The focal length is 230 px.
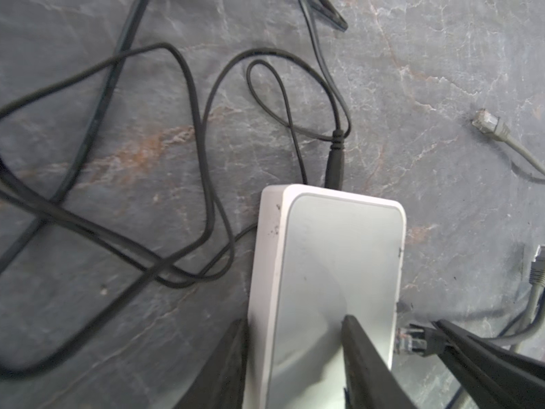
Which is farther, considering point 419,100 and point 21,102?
point 419,100

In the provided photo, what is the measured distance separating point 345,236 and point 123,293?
8.6 cm

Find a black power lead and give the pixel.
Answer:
(334,166)

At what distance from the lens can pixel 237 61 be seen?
0.10 meters

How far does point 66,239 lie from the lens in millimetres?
80

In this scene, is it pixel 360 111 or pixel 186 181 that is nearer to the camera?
pixel 186 181

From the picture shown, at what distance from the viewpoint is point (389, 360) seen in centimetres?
11.0

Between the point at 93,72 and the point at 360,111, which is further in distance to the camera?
the point at 360,111

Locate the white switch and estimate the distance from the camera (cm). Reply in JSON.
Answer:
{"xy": [329, 269], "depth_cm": 9.2}

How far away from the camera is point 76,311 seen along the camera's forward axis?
82mm

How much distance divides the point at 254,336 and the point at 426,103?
0.569 ft

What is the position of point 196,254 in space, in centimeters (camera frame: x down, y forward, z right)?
(1.9, 9.6, -3.0)

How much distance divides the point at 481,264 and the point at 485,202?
51 millimetres

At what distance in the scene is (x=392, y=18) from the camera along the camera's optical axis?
138 mm

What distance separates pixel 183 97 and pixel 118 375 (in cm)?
9.8

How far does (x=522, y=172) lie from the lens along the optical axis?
0.22 m

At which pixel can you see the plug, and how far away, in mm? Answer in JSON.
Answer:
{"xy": [409, 338], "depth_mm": 123}

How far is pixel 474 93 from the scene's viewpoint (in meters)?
0.18

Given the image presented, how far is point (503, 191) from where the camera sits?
7.93 inches

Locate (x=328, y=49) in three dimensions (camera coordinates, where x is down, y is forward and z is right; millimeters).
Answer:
(-77, 119, 30)
